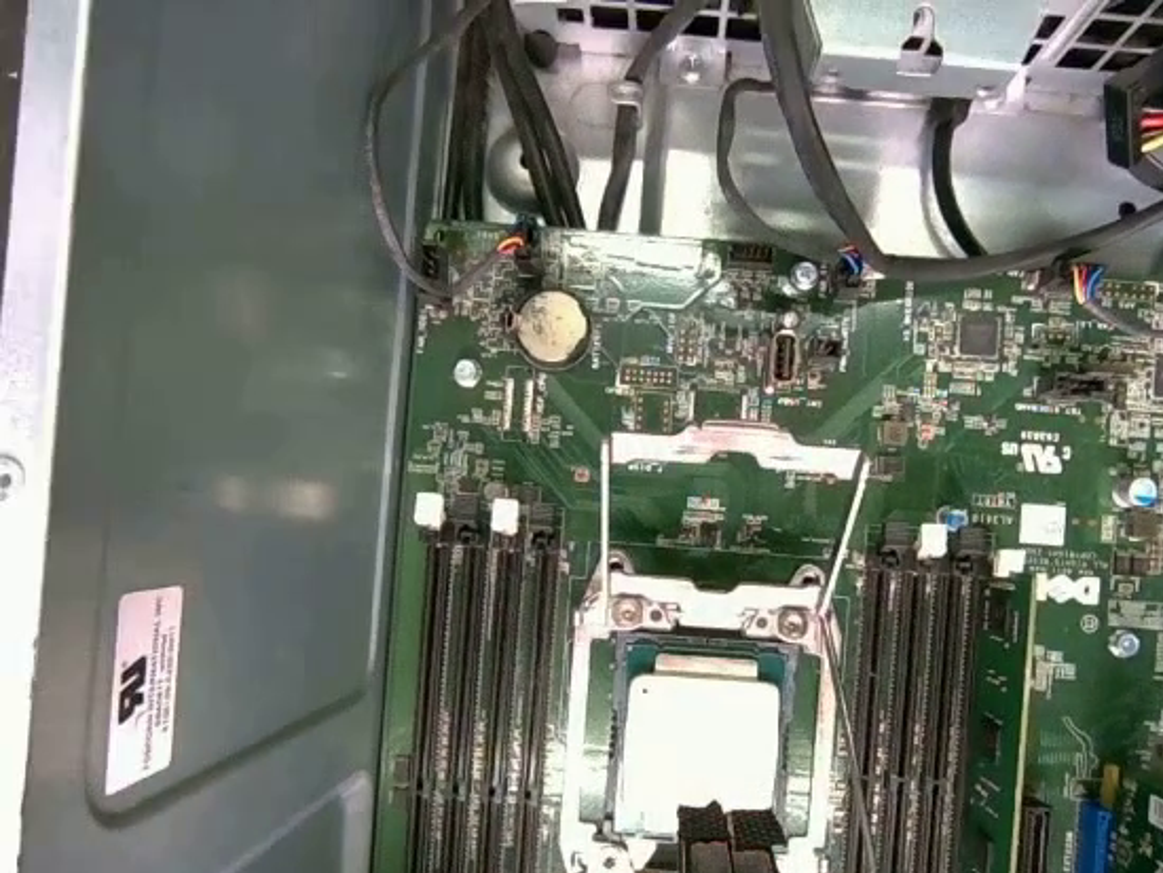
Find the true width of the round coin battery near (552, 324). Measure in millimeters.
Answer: Around 22 millimeters
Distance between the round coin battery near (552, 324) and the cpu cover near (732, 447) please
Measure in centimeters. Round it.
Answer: Around 6 centimeters
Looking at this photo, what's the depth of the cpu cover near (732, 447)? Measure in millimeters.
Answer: Around 238 millimeters
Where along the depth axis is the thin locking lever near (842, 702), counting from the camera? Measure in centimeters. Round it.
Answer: Around 23 centimeters
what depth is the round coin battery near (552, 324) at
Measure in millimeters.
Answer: Around 234 millimeters
